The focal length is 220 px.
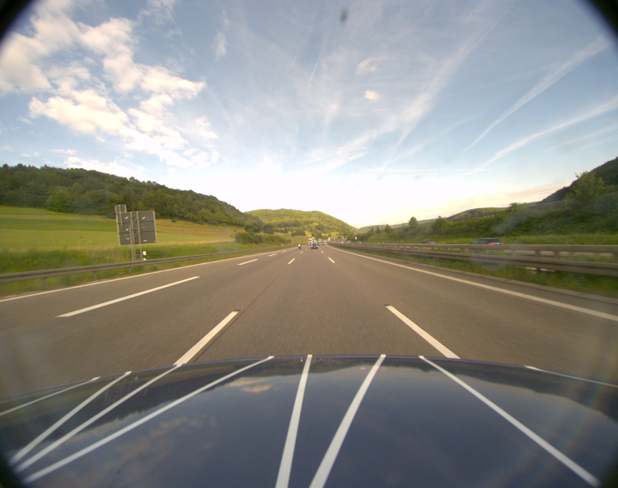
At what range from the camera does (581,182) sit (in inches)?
1413

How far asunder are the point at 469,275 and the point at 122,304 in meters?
12.6

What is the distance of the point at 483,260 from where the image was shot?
8854mm

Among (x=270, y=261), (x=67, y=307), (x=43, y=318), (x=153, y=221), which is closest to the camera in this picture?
(x=43, y=318)

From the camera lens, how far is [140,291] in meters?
8.10

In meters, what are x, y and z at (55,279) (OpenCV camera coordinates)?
(-10.41, 1.36, 8.88)

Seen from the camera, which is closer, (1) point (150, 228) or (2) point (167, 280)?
(2) point (167, 280)

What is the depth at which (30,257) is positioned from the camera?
1302 cm

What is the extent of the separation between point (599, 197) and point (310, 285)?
53.6m

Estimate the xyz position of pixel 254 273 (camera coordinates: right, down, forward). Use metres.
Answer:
(-3.26, 1.54, 12.55)

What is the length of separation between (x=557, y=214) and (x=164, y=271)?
199ft

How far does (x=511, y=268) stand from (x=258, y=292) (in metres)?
8.91

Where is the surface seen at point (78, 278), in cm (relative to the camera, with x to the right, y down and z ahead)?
(-1140, 160, 1069)

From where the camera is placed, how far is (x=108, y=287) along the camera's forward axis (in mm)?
9323

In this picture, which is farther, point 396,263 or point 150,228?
point 150,228

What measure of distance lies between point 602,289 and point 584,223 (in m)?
48.6

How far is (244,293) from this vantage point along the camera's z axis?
7.44 m

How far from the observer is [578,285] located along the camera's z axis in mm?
5868

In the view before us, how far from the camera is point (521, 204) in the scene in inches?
1849

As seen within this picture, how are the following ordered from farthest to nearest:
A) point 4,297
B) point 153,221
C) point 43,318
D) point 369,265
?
point 153,221
point 369,265
point 4,297
point 43,318

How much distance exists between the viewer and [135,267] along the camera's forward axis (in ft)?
42.5

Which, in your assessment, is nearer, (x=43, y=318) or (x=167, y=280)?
(x=43, y=318)

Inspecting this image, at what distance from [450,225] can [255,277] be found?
243 feet
